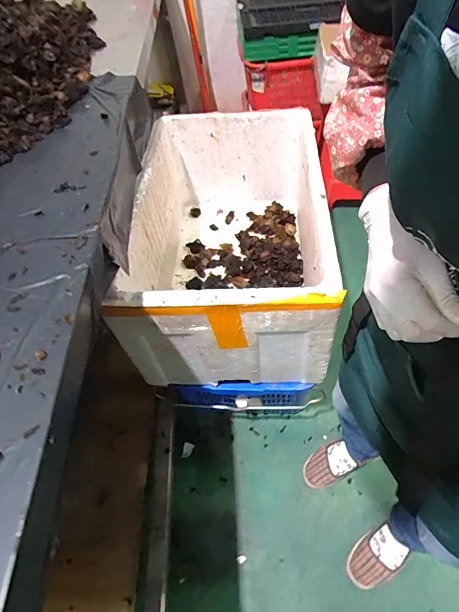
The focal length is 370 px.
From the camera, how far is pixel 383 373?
0.535 metres

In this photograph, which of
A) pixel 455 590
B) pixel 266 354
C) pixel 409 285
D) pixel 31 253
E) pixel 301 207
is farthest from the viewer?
pixel 301 207

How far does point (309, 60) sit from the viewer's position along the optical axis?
141.0 centimetres

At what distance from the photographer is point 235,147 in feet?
3.502

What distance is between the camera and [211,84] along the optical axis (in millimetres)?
1847

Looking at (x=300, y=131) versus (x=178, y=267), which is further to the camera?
(x=178, y=267)

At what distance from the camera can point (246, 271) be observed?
1058mm

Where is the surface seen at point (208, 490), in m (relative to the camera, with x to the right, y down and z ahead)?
(-0.053, 0.510, 1.089)

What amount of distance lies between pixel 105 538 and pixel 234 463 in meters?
0.365

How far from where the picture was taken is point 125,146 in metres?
0.749

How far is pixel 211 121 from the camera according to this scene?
998 millimetres

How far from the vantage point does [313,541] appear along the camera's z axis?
3.195 feet

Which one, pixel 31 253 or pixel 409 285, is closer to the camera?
pixel 409 285

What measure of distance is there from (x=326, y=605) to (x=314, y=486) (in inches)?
9.51

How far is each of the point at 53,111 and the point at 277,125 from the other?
55.3 cm

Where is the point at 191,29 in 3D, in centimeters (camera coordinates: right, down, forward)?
(-16.7, -124.7, 158.6)

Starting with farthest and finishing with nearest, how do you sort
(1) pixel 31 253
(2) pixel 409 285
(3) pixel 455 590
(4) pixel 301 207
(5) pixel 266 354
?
(4) pixel 301 207 > (3) pixel 455 590 > (5) pixel 266 354 > (1) pixel 31 253 > (2) pixel 409 285

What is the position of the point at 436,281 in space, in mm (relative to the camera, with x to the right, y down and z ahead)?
(176, -21, 301)

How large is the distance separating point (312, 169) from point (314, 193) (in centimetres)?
7.8

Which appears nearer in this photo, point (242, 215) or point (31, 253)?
point (31, 253)

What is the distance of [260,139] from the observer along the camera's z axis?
1039mm

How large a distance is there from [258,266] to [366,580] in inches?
31.55

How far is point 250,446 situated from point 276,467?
9.1 cm
